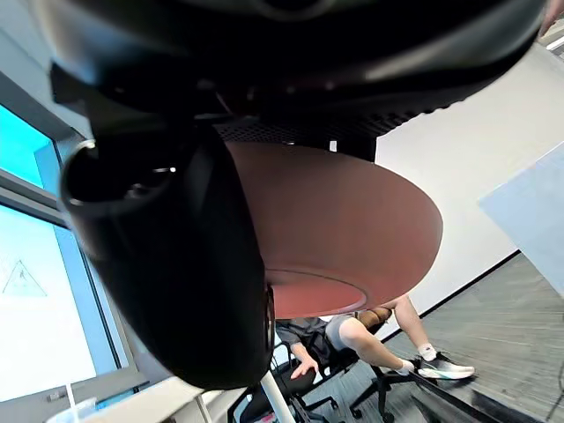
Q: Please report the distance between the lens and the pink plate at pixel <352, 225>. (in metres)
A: The pink plate at pixel <352, 225> lies at roughly 0.083m from the camera.
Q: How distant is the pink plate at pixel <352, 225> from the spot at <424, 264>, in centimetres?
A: The segment joining the spot at <424, 264> and the pink plate at pixel <352, 225> has a length of 4.7cm.
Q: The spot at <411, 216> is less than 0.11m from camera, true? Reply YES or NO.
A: YES
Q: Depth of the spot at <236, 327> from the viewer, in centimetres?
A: Along the camera's viewing axis, the spot at <236, 327> is 6.4cm out.
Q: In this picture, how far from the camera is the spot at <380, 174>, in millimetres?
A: The spot at <380, 174> lies at roughly 83mm from the camera.
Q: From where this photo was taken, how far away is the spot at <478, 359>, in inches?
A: The estimated depth of the spot at <478, 359> from the camera is 59.8in.
